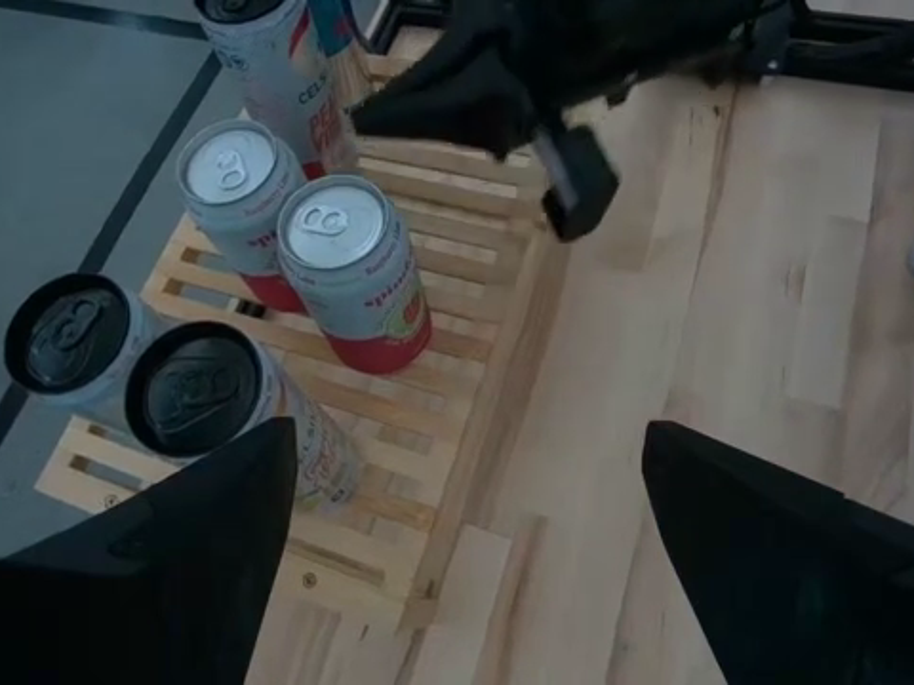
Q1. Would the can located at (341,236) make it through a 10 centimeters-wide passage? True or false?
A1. True.

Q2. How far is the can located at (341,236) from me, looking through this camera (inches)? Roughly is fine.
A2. 11 inches.

